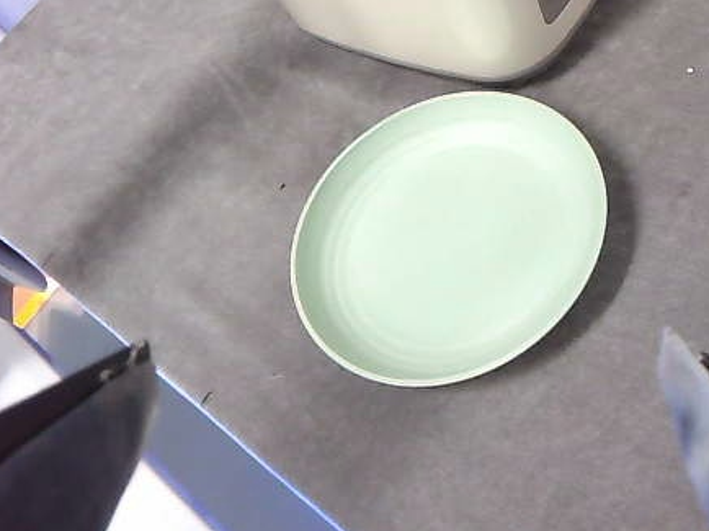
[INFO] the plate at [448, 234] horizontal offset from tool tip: 2.1 cm to the right
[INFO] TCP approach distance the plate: 31.0 cm
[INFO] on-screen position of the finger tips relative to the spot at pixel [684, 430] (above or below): above
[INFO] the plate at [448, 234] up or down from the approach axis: down
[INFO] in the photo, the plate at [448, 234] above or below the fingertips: above
